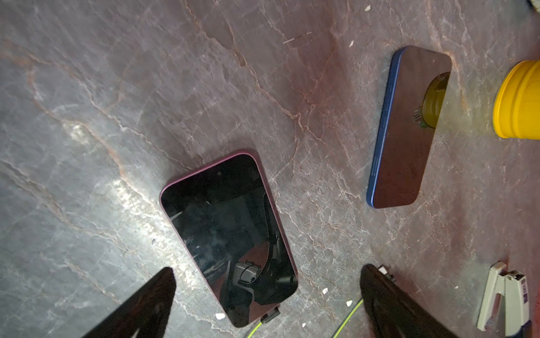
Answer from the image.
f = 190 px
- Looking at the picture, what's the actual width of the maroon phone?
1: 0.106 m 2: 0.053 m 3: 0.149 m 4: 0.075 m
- 4
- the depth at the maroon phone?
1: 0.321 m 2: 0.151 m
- 2
